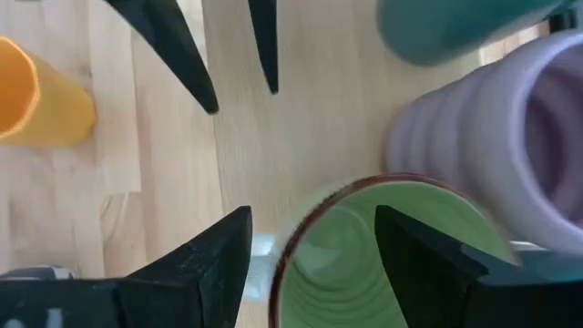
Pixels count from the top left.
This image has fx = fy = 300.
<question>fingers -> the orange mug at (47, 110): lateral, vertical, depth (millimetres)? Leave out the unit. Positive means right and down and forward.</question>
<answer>(-215, -12, +154)</answer>
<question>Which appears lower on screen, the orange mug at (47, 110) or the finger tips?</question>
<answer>the finger tips</answer>
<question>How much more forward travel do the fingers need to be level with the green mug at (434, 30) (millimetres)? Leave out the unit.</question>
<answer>90</answer>
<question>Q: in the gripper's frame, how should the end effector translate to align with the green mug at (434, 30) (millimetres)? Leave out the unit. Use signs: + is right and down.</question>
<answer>(+72, -69)</answer>
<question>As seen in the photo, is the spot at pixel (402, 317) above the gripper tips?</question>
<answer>no</answer>
